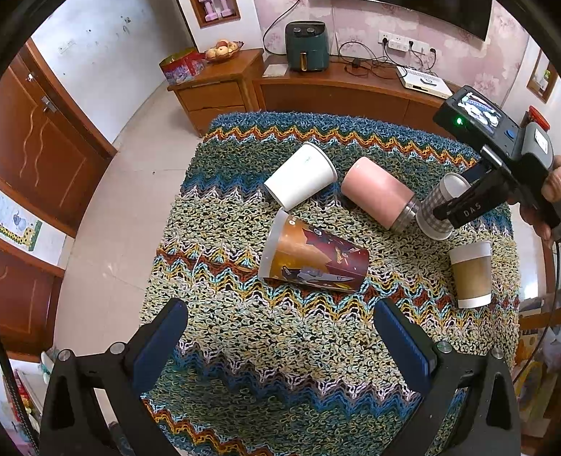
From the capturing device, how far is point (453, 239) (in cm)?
27.0

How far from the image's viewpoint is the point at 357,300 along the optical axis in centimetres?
25.6

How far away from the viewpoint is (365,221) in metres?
0.30

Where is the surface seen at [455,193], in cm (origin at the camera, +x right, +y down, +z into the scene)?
(20.6, -4.3, 20.0)

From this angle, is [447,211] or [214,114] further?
[214,114]

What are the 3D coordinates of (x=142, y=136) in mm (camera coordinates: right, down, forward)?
(-1215, -822, 1577)

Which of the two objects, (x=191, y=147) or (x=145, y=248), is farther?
(x=191, y=147)

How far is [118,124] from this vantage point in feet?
5.05

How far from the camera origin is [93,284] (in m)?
1.05

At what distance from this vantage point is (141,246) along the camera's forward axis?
1114 millimetres

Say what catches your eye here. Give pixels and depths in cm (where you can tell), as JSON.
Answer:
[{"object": "air fryer", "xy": [306, 45]}, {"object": "printed orange-and-maroon cup", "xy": [313, 258], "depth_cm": 22.5}, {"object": "pink steel tumbler", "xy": [379, 192], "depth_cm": 25.8}, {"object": "white paper cup", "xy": [301, 175], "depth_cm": 28.2}, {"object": "wooden cabinet", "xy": [220, 92], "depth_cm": 102.5}, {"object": "brown-sleeved paper cup", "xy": [471, 275]}]

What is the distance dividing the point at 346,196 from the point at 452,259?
0.18 meters

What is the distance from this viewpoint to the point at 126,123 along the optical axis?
1624 millimetres

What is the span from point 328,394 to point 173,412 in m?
0.24

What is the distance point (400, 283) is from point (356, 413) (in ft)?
0.61

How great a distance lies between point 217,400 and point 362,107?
132.5 cm

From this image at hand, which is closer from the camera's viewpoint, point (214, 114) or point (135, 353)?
point (135, 353)

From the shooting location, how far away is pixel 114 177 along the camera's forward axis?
1420 mm
